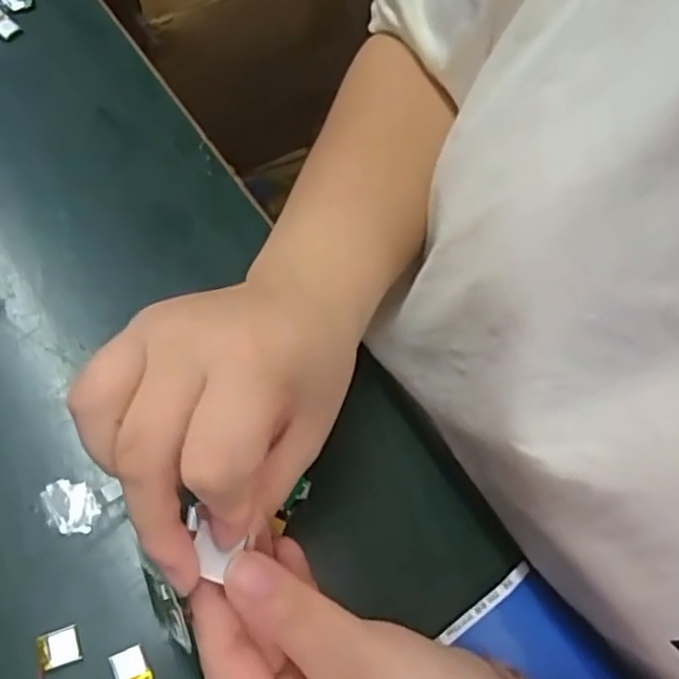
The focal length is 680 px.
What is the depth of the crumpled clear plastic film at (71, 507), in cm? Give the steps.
Edges: (41, 507), (102, 507)
Real size ≈ 2.9 cm
Size in pixels = 102 − 41 = 61 px
Depth = focal length × real size / size in pixels = 680 × 2.9 / 61 = 32.3 cm
